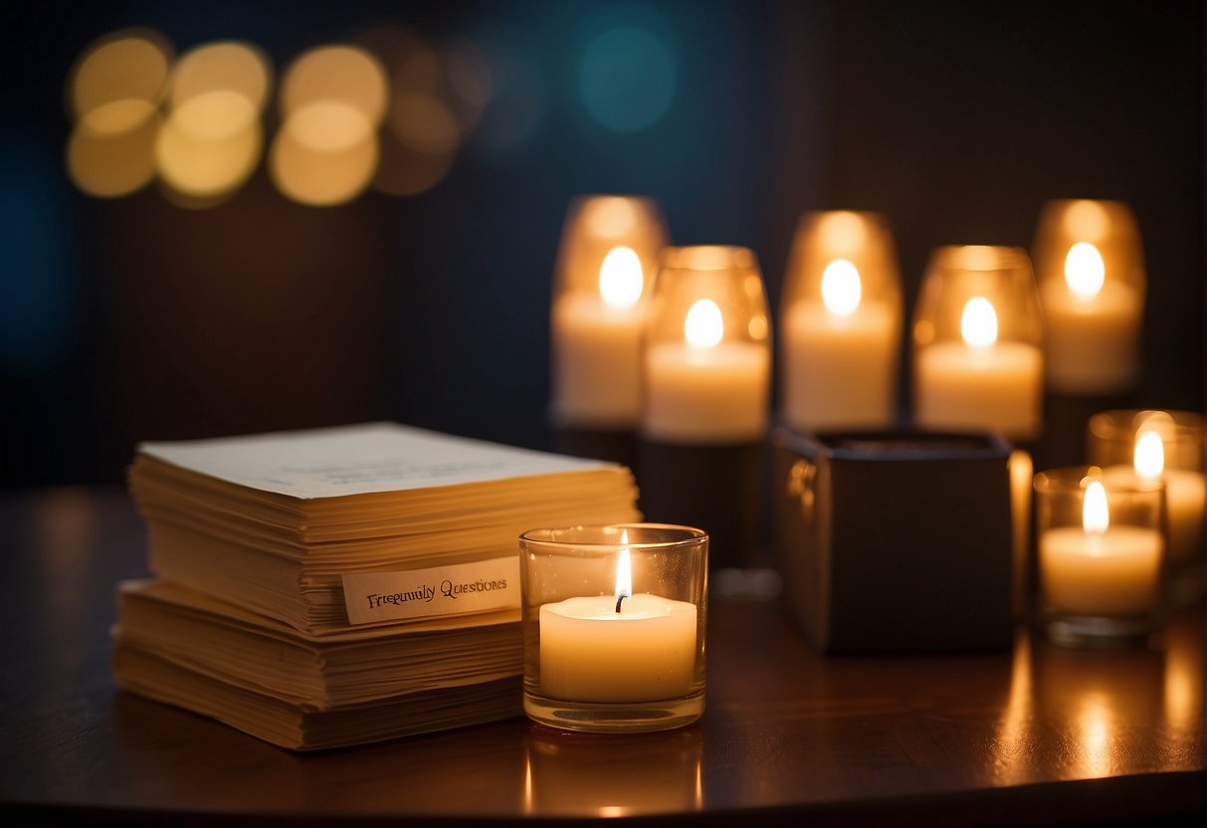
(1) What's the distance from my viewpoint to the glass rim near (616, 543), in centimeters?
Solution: 86.5
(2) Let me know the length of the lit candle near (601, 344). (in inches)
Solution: 3.8
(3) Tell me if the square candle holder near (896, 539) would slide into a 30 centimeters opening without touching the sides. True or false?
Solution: true
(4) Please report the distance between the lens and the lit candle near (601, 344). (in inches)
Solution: 45.5
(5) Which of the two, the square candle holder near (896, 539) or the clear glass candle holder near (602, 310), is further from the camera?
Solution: clear glass candle holder
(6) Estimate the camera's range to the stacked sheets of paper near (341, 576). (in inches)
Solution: 32.8
